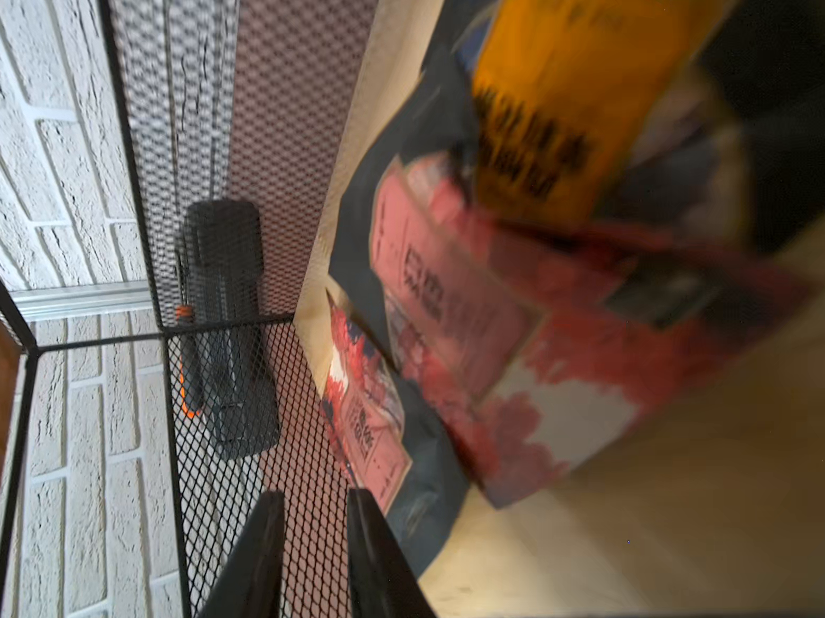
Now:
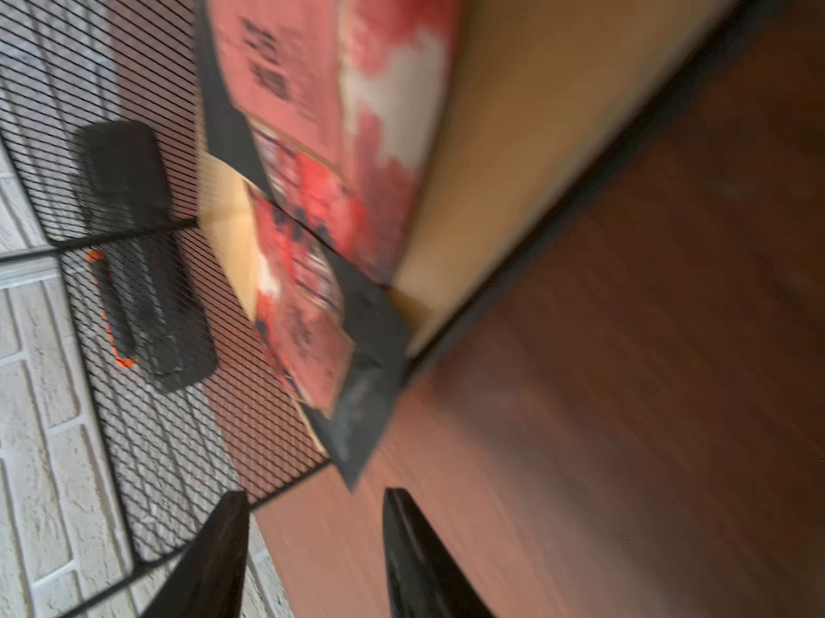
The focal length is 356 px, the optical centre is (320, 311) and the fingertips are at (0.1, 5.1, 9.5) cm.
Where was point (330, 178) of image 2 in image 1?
[461, 393]
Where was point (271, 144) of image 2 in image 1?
[402, 319]
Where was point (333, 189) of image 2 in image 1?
[460, 401]
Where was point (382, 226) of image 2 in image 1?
[507, 474]
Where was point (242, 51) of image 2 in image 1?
[400, 259]
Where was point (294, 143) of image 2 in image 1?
[429, 342]
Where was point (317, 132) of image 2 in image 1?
[460, 360]
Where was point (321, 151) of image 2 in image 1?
[459, 372]
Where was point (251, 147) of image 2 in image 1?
[379, 303]
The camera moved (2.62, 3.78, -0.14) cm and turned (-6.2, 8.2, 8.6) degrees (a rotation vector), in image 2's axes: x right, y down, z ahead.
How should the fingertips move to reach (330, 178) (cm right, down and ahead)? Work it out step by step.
Same point in image 1: (461, 393)
Lens distortion: small, but non-square pixels can throw off triangulation
Depth by eye: about 9.3 cm
Right of the camera: about 0.3 cm
Down from the camera: about -3.2 cm
Offset = (right, down, depth) - fingertips = (0.3, -3.2, 9.3) - (0.1, 5.1, 9.5) = (0.2, -8.3, -0.2) cm
Between the fingers? no
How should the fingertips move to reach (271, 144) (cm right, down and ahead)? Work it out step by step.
Same point in image 1: (402, 319)
Lens distortion: small
Corrected for the turn = (402, 319) rotated by (6.2, -8.2, -8.6) degrees = (348, 272)
Parallax in y = 272 - 144 = 128 px
Pixels from centre = 272 - 311 = -39 px
Depth = (focal length * move down - pixels from centre * move ahead) / parallax = (356 * 3.78 - (-39) * (-0.14)) / 128 = (1345.68 - 5.46) / 128 = 1340.22 / 128 = 10.5 cm
Right of the camera: about -1.4 cm
Down from the camera: about -4.6 cm
Offset = (right, down, depth) - fingertips = (-1.4, -4.6, 10.5) - (0.1, 5.1, 9.5) = (-1.5, -9.7, 1.0) cm
Between the fingers? no
